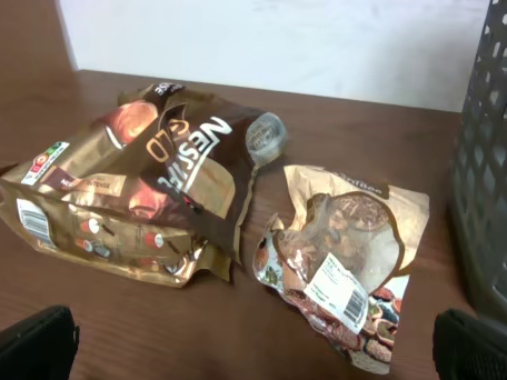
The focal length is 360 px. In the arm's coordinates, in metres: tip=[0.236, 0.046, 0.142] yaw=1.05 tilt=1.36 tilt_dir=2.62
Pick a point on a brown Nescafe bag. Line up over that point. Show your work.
Brown Nescafe bag: pixel (127, 200)
Where the gripper would land: below the image
Error right in the image ≈ -0.095 m
Error up in the image ≈ 0.159 m
Image right, in the arm's axes = (cos(yaw), sin(yaw)) = (cos(1.05), sin(1.05)) = (0.498, 0.867)
Image up, in the arm's axes = (-sin(yaw), cos(yaw)) = (-0.867, 0.498)
Move = error right × image right + error up × image up = -0.095 × (0.498, 0.867) + 0.159 × (-0.867, 0.498) = (-0.185, -0.003) m
Target = tip + move = (0.236, 0.046) + (-0.185, -0.003) = (0.051, 0.043) m
Distance to move = √((-0.185)² + (-0.003)²) = 0.185 m
Already lined up (within 0.02 m)? 0.185 ≥ 0.02, so no
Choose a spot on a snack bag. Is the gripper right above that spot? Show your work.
Snack bag: pixel (332, 261)
Where the gripper would land: below the image
Error right in the image ≈ 0.062 m
Error up in the image ≈ 0.136 m
Image right, in the arm's axes = (cos(yaw), sin(yaw)) = (cos(1.05), sin(1.05)) = (0.498, 0.867)
Image up, in the arm's axes = (-sin(yaw), cos(yaw)) = (-0.867, 0.498)
Move = error right × image right + error up × image up = 0.062 × (0.498, 0.867) + 0.136 × (-0.867, 0.498) = (-0.087, 0.121) m
Target = tip + move = (0.236, 0.046) + (-0.087, 0.121) = (0.149, 0.167) m
Distance to move = √((-0.087)² + 0.121²) = 0.149 m
Lined up (within 0.02 m)? 0.149 ≥ 0.02, so no
